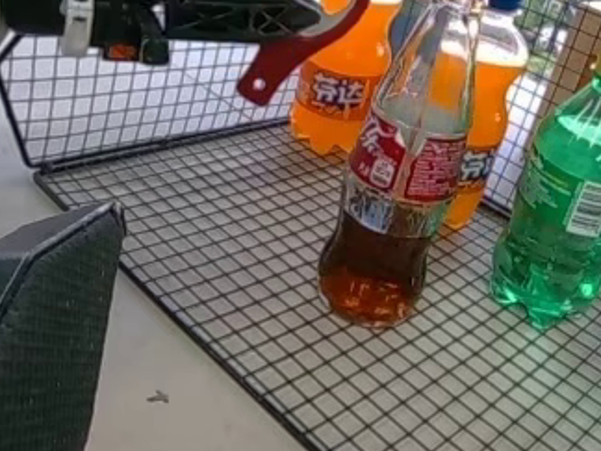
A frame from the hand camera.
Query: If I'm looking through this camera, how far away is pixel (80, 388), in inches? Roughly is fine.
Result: ~3 inches
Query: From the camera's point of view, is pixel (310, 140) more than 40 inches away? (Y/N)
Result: N
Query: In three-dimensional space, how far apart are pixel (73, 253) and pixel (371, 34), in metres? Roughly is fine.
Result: ~0.41 metres
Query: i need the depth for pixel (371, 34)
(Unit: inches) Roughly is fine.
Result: ~18 inches
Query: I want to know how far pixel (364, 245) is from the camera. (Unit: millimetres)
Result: ~349 millimetres
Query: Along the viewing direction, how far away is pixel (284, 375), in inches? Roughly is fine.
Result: ~13 inches
